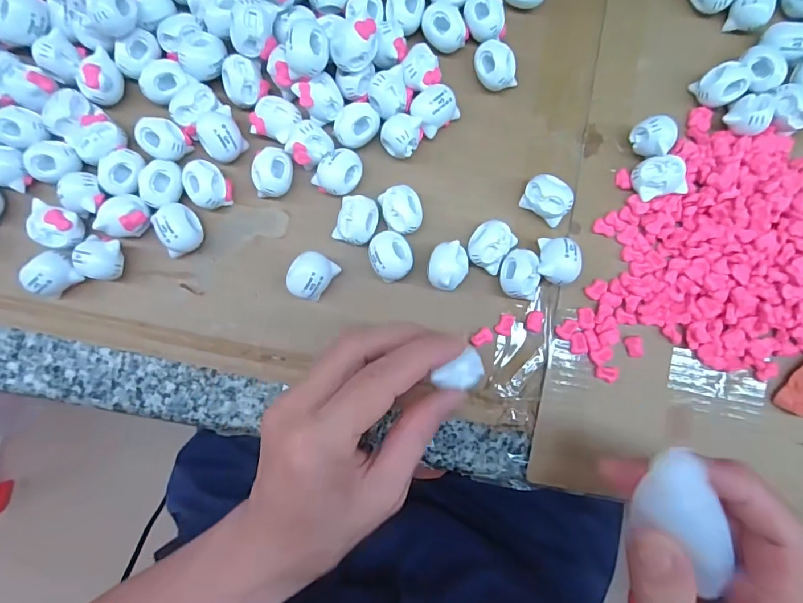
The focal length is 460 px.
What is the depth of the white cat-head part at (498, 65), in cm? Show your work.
Edges: (494, 39), (494, 92)
Actual span ≈ 3.0 cm
Apparent span = 92 - 39 = 53 px
Depth = focal length × actual span / apparent span = 460 × 3.0 / 53 = 26.0 cm
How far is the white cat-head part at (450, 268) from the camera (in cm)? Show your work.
Edges: (448, 241), (448, 291)
Actual span ≈ 2.7 cm
Apparent span = 291 - 241 = 50 px
Depth = focal length × actual span / apparent span = 460 × 2.7 / 50 = 24.8 cm
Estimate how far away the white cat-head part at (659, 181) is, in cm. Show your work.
Edges: (631, 183), (686, 172)
Actual span ≈ 3.0 cm
Apparent span = √((686 - 631)² + (183 - 172)²) = 56 px
Depth = focal length × actual span / apparent span = 460 × 3.0 / 56 = 24.6 cm
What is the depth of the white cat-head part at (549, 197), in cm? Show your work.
Edges: (526, 183), (569, 212)
Actual span ≈ 2.8 cm
Apparent span = √((569 - 526)² + (212 - 183)²) = 52 px
Depth = focal length × actual span / apparent span = 460 × 2.8 / 52 = 24.8 cm
